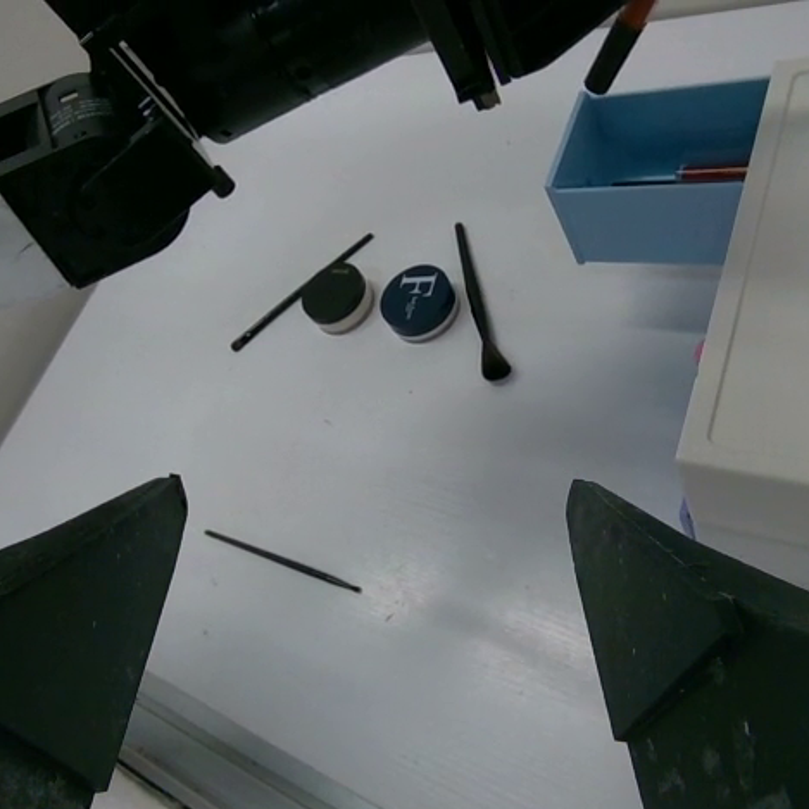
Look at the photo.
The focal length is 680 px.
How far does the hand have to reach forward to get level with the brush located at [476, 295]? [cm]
35.0
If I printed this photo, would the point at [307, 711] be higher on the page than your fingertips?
no
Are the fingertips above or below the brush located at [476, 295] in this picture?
below
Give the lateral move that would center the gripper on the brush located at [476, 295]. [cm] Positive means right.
6.8
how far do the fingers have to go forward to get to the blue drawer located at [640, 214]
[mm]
244
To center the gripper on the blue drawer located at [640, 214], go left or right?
right
